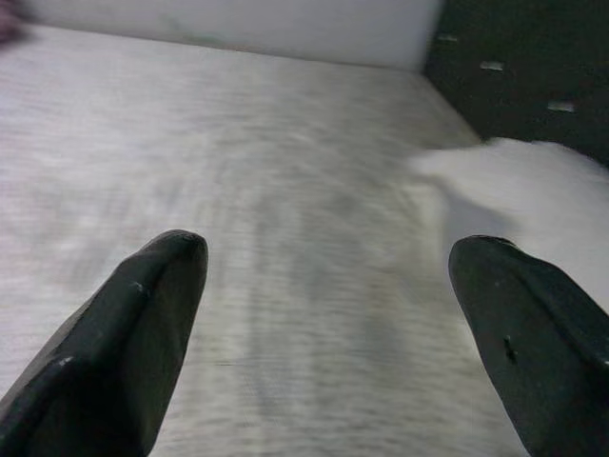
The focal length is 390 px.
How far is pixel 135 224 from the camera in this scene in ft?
1.90

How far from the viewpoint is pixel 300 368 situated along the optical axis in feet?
1.44

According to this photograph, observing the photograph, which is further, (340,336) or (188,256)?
(340,336)

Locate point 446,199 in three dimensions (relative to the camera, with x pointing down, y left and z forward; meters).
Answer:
(-0.044, -0.205, 0.576)

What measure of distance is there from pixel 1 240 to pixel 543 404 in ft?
2.12

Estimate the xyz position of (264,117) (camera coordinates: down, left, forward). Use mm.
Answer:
(-262, 105, 909)

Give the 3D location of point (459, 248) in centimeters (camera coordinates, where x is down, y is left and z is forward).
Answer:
(0.5, -4.0, 10.3)

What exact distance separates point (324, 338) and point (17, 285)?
14.97 inches

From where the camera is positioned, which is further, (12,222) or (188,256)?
(12,222)

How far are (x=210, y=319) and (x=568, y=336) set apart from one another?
1.475 ft

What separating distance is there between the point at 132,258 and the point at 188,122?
834mm

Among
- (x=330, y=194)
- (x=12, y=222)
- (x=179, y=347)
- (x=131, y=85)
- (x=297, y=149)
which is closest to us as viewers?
(x=179, y=347)

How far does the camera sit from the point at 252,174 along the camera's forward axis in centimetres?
72.5

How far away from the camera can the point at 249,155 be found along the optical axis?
2.541ft

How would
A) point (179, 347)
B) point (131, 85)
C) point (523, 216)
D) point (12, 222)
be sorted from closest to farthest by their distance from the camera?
1. point (179, 347)
2. point (523, 216)
3. point (12, 222)
4. point (131, 85)

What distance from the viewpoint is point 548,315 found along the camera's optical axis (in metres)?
0.07

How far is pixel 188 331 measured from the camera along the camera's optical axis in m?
0.10

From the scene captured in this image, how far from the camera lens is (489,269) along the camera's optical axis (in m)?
0.09

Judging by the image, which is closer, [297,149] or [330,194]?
[330,194]

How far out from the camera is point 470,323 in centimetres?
9.6

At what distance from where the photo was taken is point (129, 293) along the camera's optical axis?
67 mm

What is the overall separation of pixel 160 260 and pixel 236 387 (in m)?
0.38

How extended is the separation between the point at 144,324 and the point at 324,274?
0.49 meters
